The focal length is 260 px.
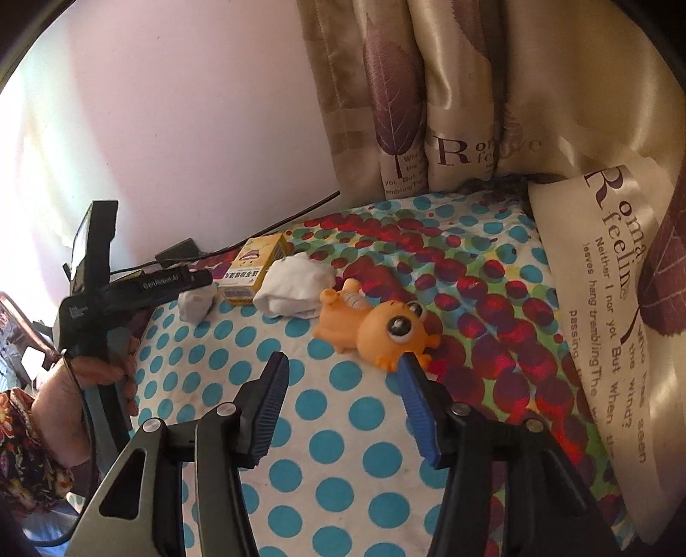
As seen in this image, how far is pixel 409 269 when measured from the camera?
0.241 metres

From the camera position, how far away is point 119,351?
150 millimetres

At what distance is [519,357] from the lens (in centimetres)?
15.2

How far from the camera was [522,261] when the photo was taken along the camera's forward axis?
209 mm

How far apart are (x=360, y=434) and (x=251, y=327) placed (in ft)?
0.483

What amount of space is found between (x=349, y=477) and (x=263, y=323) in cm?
16.1

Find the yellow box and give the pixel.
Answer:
(257, 266)

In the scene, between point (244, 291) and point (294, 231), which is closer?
point (244, 291)

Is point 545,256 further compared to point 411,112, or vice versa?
point 411,112

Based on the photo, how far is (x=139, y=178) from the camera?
292 millimetres

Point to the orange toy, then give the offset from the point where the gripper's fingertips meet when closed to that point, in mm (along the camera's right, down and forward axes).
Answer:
[377, 325], offset (20, -16, 26)

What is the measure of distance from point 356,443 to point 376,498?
40 mm

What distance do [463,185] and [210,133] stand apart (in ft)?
1.138

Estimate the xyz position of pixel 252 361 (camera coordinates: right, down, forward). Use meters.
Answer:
(-0.079, 0.061, 0.215)

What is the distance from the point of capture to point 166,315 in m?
0.299

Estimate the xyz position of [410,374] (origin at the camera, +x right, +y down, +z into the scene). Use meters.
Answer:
(0.026, 0.031, 0.093)

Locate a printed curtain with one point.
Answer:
[600,279]

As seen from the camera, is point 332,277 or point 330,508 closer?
point 330,508

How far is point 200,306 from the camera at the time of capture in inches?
10.18

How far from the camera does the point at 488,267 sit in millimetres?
216
